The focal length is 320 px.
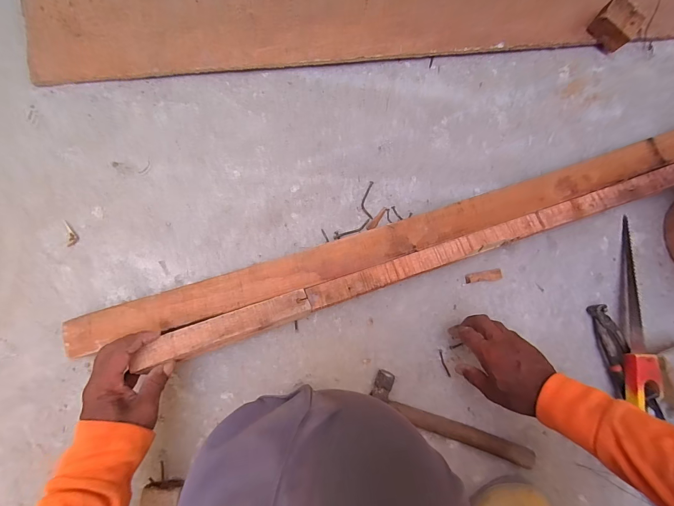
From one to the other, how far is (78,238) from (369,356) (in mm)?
487

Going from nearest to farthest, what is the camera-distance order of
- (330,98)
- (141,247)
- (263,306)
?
1. (263,306)
2. (141,247)
3. (330,98)

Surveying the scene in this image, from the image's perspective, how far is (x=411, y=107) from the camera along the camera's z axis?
584 millimetres

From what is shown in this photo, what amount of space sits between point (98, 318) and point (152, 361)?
12.1cm

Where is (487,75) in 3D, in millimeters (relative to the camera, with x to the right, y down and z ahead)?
(289, -340, 607)

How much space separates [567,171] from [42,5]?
2.938 feet

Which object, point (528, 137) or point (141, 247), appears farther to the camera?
point (528, 137)

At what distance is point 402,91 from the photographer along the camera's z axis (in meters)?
0.587

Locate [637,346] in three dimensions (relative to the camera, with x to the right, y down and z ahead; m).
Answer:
(0.509, 0.158, 0.535)

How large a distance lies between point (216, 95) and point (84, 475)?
0.538 m

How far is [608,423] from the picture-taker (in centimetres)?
32.1

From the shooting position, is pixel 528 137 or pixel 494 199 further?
pixel 528 137

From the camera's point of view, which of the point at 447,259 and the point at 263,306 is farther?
the point at 447,259

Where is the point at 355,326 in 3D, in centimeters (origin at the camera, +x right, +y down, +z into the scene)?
(3.0, 12.1, 52.0)

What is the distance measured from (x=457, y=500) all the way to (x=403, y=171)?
1.617 ft

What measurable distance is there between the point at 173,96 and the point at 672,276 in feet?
3.107

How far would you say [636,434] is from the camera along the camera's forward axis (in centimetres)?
30.6

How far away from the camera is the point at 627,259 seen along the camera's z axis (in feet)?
1.893

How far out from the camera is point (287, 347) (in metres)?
0.507

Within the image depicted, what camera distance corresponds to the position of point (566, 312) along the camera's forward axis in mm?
561

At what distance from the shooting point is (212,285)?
0.460 m

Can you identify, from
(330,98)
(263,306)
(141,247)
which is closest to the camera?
(263,306)

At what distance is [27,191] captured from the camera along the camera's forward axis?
483mm
